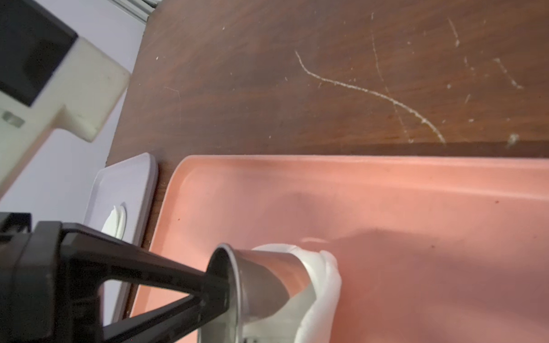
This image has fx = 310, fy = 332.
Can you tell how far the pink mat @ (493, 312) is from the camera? 96 millimeters
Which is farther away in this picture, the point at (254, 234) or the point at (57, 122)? The point at (254, 234)
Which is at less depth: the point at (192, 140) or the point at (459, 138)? The point at (459, 138)
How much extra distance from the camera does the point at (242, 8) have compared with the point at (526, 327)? 248 millimeters
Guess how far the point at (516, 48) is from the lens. 125 millimeters
